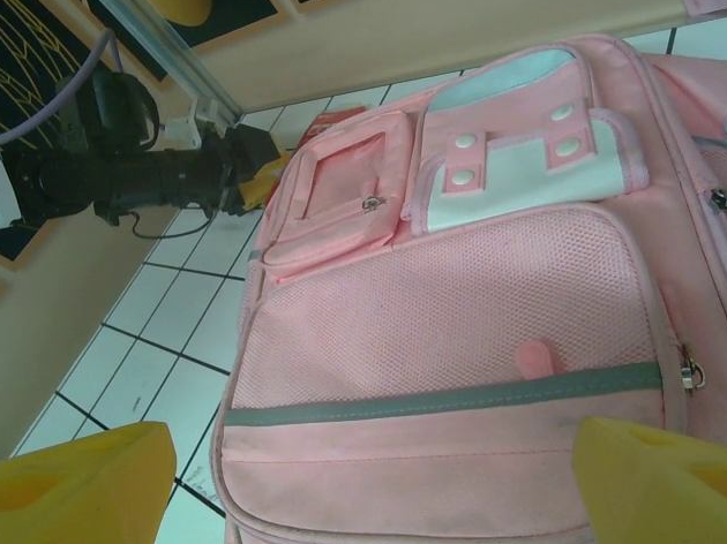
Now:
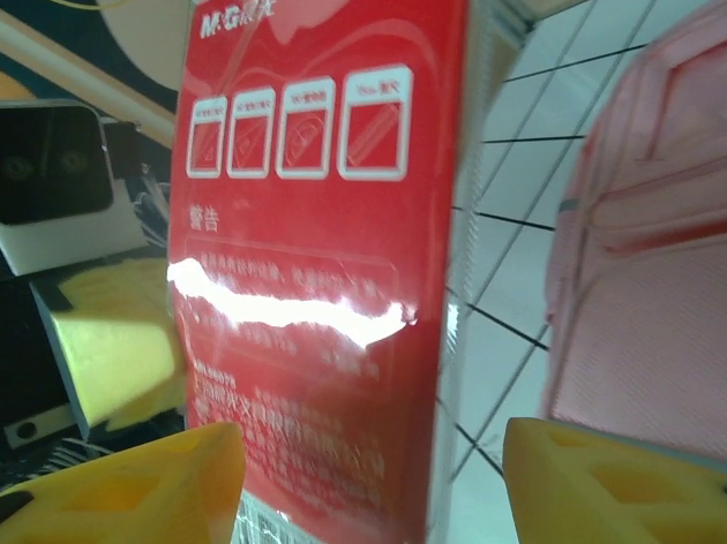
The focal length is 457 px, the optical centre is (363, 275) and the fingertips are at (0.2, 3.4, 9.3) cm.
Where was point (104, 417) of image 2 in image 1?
out of view
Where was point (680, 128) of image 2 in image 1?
[321, 199]
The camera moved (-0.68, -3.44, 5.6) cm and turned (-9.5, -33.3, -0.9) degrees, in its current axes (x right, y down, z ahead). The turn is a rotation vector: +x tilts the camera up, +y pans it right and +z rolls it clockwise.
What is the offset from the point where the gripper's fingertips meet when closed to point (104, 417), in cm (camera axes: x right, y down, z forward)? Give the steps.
In image 1: out of view, so can't triangulate
Depth by eye ≈ 12.8 cm
Right of the camera = (x - centre x) × depth / focal length = (104 - 363) × 12.8 / 457 = -7.3 cm
Down from the camera = (y - centre y) × depth / focal length = (417 - 275) × 12.8 / 457 = 4.0 cm
From the fingertips = (right, down, depth) - fingertips = (-7.3, 4.0, 12.8) - (0.2, 3.4, 9.3) = (-7.5, 0.6, 3.5) cm
Is that point where the fingertips would close? no
